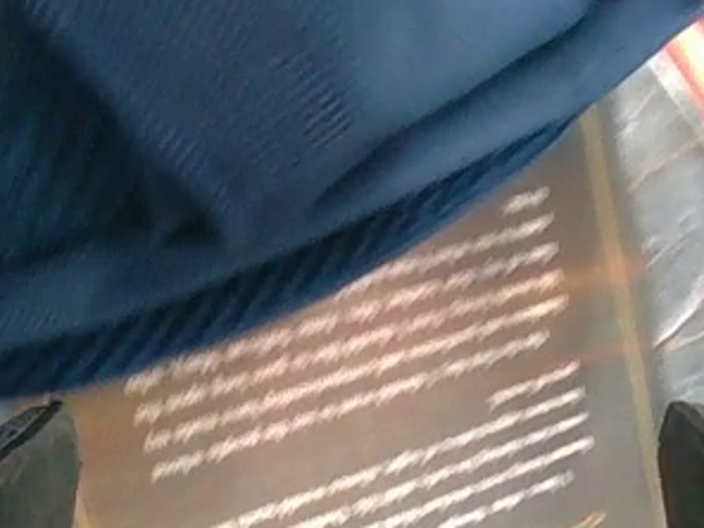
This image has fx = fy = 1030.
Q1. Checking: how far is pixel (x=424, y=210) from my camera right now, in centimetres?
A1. I'd say 15.2 centimetres.

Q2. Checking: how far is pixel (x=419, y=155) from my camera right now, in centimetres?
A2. I'd say 14.3 centimetres.

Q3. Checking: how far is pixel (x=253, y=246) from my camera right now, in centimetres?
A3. I'd say 13.8 centimetres.

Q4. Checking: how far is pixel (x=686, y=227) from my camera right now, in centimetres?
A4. I'd say 27.0 centimetres.

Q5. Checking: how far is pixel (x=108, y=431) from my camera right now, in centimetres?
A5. I'd say 20.9 centimetres.

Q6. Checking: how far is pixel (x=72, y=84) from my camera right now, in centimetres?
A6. I'd say 12.5 centimetres.

